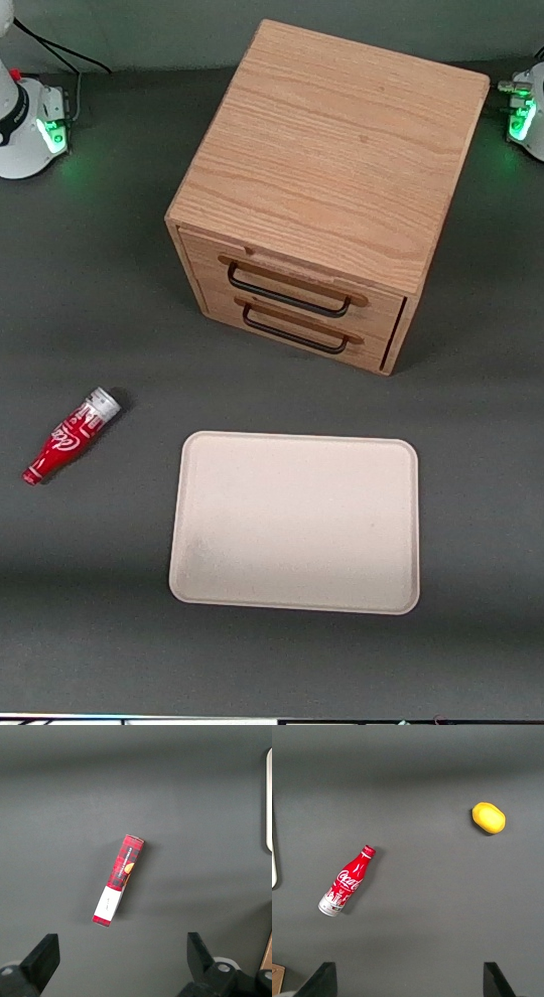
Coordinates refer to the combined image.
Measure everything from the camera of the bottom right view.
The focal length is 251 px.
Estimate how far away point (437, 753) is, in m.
0.58
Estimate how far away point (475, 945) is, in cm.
65.1
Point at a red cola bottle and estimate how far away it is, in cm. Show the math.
Location: (348, 882)
Endpoints: (324, 914), (372, 847)
Span in the image = sqrt((372 - 324)**2 + (914 - 847)**2) = 82 px
Physical span ~ 19.6 cm
Distance from the camera = focal length * physical span / span in the image = 251 * 19.6 / 82 = 60.0 cm
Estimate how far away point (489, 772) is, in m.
0.59
